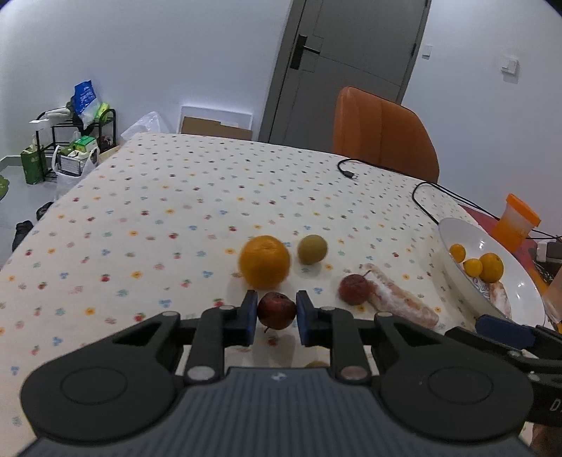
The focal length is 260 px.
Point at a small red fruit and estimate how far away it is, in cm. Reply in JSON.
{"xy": [276, 310], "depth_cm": 12.7}
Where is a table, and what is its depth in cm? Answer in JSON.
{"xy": [175, 210], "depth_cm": 24.7}
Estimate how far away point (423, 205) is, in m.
0.426
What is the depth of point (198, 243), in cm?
22.0
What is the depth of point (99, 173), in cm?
26.8
